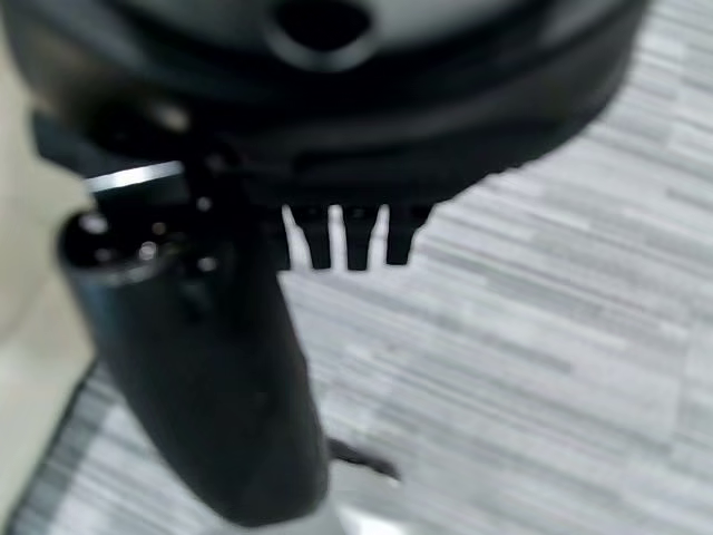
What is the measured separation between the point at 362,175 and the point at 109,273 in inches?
2.00

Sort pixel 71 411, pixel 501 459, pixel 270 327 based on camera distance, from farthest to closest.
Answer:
pixel 71 411
pixel 501 459
pixel 270 327

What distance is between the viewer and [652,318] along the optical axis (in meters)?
0.597

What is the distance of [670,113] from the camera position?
0.733 metres

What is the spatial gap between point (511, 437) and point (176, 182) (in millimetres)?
631

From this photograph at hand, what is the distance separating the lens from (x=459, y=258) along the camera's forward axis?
0.657 metres

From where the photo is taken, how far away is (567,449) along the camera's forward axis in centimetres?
53.8

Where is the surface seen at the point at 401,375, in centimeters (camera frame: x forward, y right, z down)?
(59.4, 8.3, 17.0)

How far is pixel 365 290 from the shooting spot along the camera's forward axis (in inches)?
25.57

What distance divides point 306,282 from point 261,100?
0.622 metres

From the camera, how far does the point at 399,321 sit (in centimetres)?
62.5

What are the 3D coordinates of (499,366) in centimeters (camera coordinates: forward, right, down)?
(58.7, 25.3, 15.2)

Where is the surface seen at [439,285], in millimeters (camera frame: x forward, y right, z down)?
(641, 162, 13)

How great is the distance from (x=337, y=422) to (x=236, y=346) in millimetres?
553

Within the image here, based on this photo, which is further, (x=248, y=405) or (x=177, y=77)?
(x=248, y=405)

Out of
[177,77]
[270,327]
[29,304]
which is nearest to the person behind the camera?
[177,77]

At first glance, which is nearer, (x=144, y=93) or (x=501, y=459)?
(x=144, y=93)

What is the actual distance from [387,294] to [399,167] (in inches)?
22.94

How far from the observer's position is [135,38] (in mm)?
43

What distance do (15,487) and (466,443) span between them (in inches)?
26.71

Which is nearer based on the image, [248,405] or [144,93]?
[144,93]

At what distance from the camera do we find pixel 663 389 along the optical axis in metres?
0.552

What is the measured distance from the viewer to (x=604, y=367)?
1.885ft
